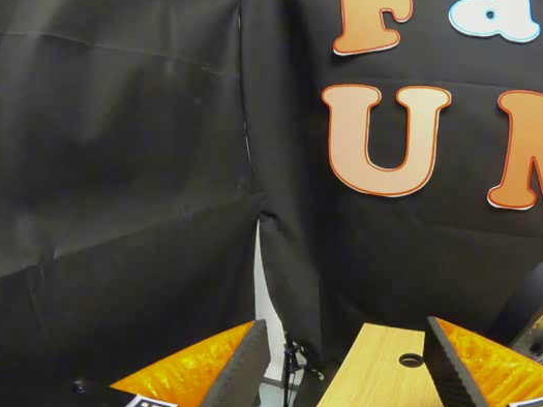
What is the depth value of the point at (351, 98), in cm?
About 79.5 centimeters.

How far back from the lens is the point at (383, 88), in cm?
About 74.1 centimeters.

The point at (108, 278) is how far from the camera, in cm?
About 54.1 centimeters.

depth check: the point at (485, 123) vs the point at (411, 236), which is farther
The point at (411, 236).

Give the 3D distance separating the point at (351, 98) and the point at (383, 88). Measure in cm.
About 9.1 centimeters.

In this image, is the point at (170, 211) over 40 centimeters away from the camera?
Yes.

